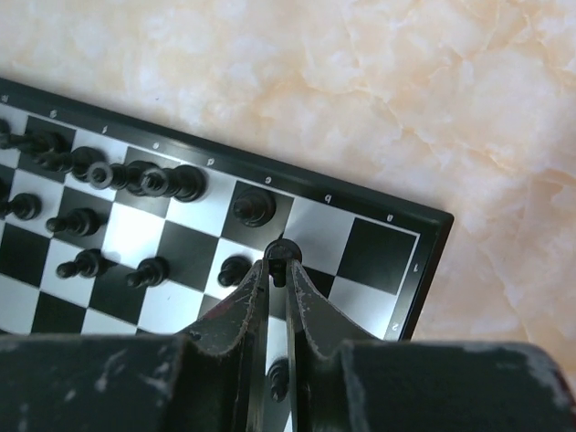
camera distance: point (528, 380) less than point (182, 315)? Return a boolean. True
Give me the depth of point (275, 237). Reply in plain English. Estimated at 7.3 inches.
Tell me the distance between point (463, 214) and point (358, 163). Reply in plain English. That's roughly 2.4 inches.
Is point (205, 417) further back in the scene than point (414, 192)? Return a boolean. False
Please report the distance between the lens and point (463, 214). Reply in plain English. I'd say 7.4 inches.
